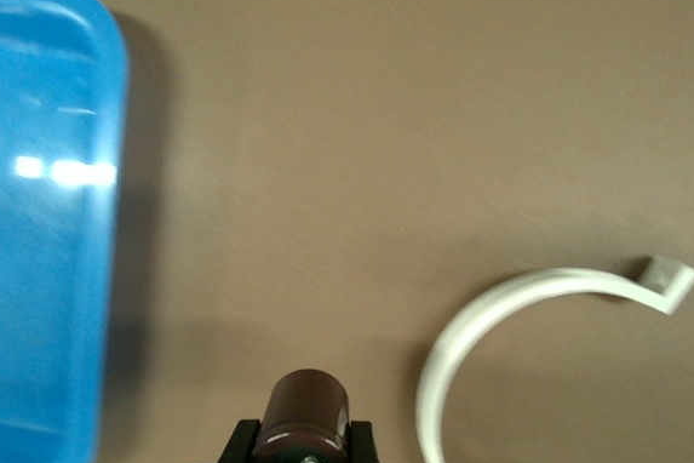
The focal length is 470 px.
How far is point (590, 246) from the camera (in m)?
0.251
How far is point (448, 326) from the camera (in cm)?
25.9
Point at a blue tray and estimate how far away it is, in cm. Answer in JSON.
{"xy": [15, 296], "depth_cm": 26.6}
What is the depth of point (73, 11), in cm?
21.4
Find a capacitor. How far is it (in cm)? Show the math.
Position in the image: (303, 447)
Edges: (254, 446), (348, 446)
Apparent span = 348 - 254 = 94 px
True span: about 2.6 cm
Depth = focal length * true span / apparent span = 470 * 2.6 / 94 = 13.0 cm
